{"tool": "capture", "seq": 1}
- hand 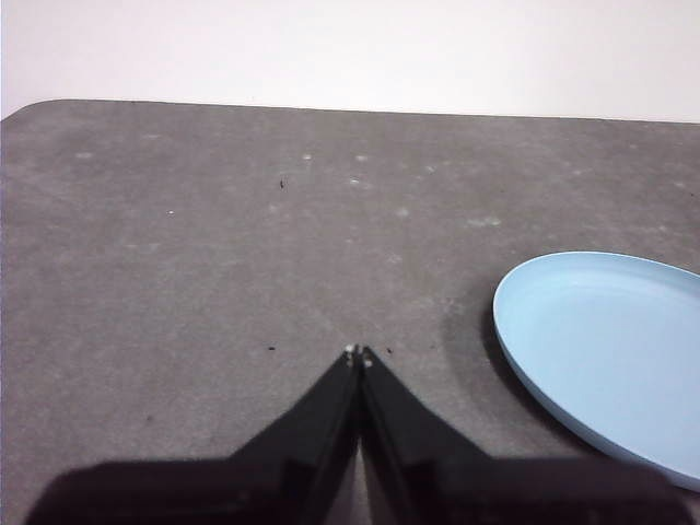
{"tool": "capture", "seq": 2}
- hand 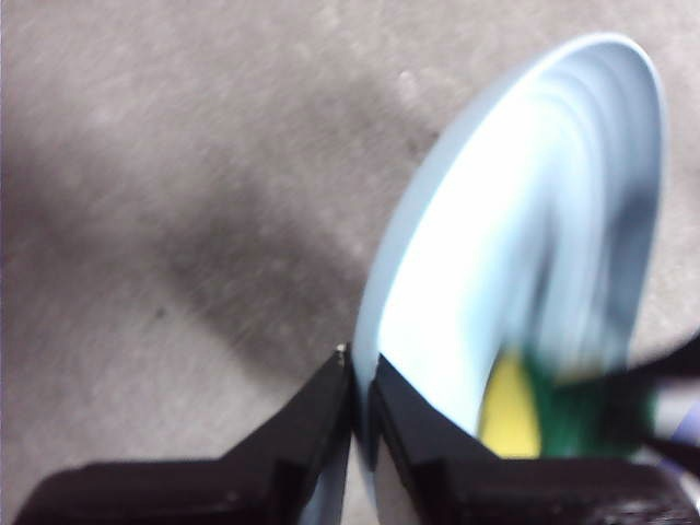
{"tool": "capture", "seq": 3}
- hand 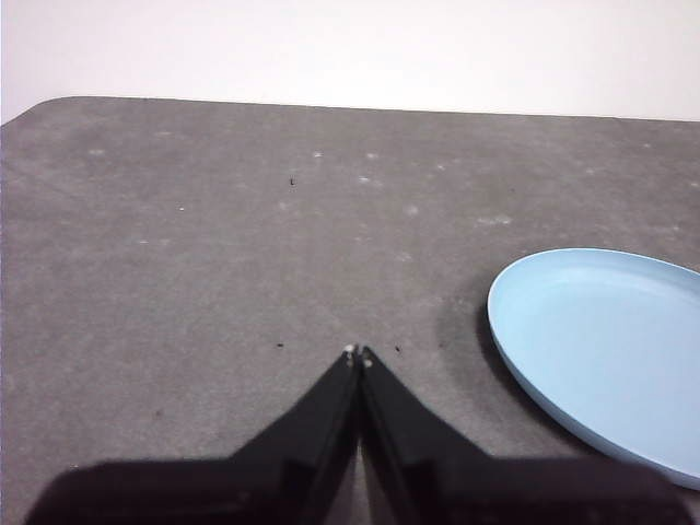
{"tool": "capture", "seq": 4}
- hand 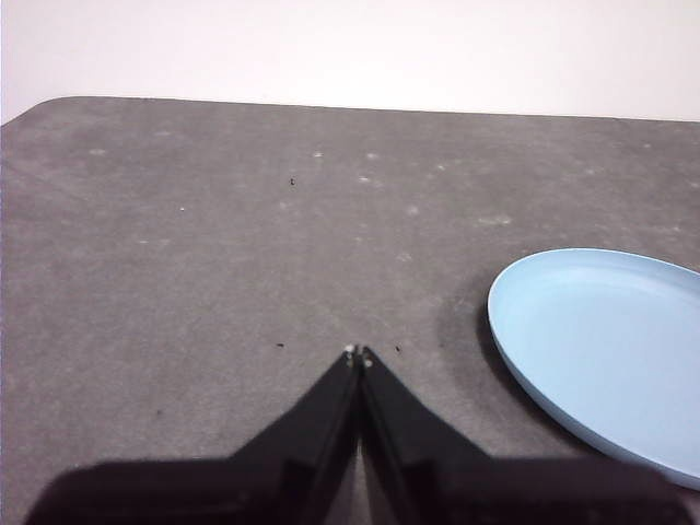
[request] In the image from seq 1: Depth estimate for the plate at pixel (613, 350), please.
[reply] Around 31.9 centimeters
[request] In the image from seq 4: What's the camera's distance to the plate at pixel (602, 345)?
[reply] Around 32.0 centimeters
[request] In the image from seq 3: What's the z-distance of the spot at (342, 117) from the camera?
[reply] Around 71.2 centimeters
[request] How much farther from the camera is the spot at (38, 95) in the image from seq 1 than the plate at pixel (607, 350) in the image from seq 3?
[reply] 38.7 centimeters
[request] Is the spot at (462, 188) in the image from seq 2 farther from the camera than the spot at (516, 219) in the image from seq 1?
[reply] Nope
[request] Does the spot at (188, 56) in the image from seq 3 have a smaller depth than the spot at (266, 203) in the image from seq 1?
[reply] Nope
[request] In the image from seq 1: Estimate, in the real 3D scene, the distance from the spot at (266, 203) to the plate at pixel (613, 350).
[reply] Around 31.3 centimeters
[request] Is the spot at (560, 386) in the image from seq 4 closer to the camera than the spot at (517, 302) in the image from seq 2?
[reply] Nope
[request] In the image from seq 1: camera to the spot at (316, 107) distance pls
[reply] Around 75.6 centimeters
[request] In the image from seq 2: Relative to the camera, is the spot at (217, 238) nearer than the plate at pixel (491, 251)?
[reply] Nope
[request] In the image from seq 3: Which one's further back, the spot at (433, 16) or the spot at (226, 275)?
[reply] The spot at (433, 16)
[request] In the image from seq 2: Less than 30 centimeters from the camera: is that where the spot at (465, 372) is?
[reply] Yep
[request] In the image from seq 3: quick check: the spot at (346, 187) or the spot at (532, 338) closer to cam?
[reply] The spot at (532, 338)
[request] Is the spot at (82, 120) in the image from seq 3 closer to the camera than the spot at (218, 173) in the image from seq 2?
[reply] Nope
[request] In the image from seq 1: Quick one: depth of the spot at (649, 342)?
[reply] Around 32.7 centimeters
